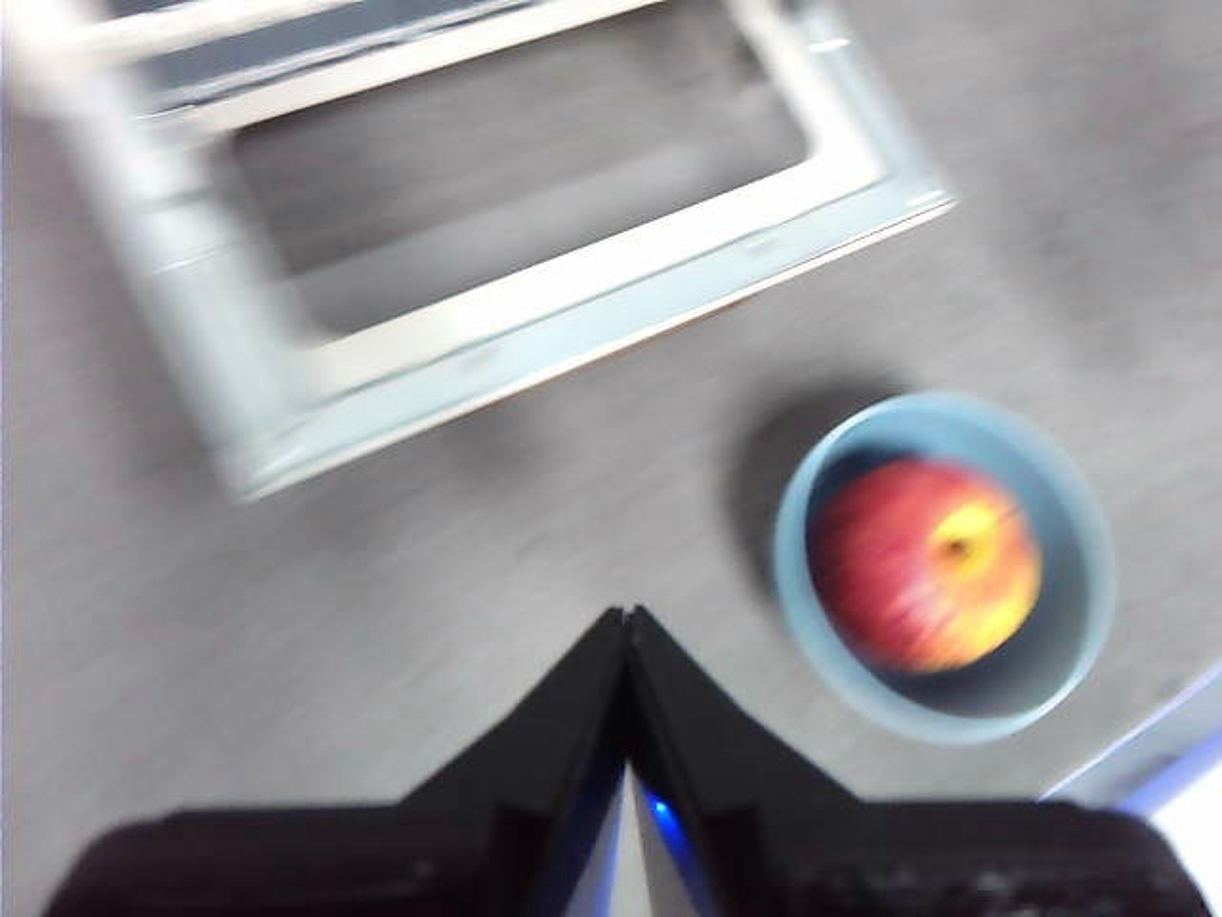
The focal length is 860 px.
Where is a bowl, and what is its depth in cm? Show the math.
Pixel: (990, 698)
Opposite edges: (818, 441), (1068, 691)
Apparent span = sqrt((1068 - 818)^2 + (691 - 441)^2) = 354 px
True span ≈ 12.0 cm
Distance from the camera = focal length * true span / apparent span = 860 * 12.0 / 354 = 29.2 cm
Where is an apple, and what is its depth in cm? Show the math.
Pixel: (923, 545)
Opposite edges: (878, 468), (973, 660)
Apparent span = sqrt((973 - 878)^2 + (660 - 468)^2) = 214 px
True span ≈ 7.3 cm
Distance from the camera = focal length * true span / apparent span = 860 * 7.3 / 214 = 29.3 cm
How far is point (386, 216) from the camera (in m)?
0.354
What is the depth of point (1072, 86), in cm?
43.9
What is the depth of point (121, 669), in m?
0.297
